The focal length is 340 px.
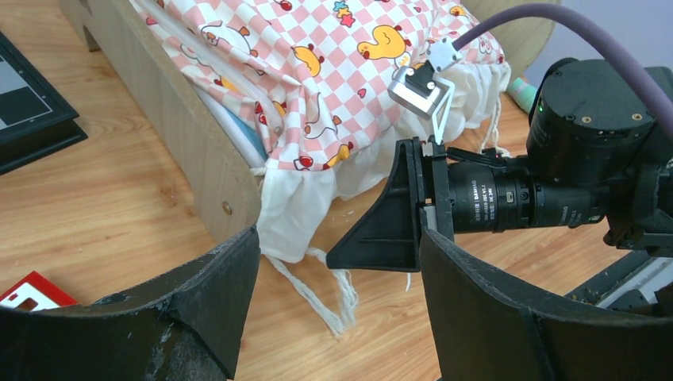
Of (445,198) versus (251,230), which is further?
(445,198)

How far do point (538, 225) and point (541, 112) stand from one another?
0.299 ft

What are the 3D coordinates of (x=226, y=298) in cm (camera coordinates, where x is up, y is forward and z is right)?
(-3.2, 10.3, -3.5)

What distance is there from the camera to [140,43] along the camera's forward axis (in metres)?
0.258

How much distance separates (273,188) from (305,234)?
59mm

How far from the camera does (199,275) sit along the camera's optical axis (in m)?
0.090

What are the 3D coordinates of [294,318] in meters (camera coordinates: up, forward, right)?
(-0.127, 0.348, -0.050)

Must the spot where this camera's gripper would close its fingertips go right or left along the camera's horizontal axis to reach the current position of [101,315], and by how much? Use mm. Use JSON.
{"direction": "left", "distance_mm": 37}

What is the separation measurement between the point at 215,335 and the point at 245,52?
0.270m

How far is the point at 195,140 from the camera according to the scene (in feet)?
0.862

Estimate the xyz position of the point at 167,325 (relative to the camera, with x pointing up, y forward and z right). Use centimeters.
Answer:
(-2.6, 6.8, -3.5)

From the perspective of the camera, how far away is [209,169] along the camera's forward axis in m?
0.268

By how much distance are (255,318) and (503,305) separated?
0.305 m

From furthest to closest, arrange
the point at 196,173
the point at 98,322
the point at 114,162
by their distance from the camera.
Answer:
the point at 114,162 → the point at 196,173 → the point at 98,322

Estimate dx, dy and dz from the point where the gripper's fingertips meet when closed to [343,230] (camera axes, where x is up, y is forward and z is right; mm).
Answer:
(-27, 269, 2)

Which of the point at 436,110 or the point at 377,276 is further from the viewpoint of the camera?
the point at 377,276

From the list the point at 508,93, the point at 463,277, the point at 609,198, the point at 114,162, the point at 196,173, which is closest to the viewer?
the point at 463,277

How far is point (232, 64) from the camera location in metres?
0.315

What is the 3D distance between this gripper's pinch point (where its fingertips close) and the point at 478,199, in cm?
13.5

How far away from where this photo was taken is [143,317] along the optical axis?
0.060 meters

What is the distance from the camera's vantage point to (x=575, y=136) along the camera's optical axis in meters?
0.183

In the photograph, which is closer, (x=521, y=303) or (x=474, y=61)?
(x=521, y=303)

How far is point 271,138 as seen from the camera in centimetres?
29.9

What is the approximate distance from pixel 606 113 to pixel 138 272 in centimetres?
37.5

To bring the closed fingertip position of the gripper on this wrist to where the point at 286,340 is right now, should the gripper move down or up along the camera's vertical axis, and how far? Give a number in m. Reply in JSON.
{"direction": "down", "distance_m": 0.127}

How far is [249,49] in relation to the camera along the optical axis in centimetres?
32.7

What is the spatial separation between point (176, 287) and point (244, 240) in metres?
0.042
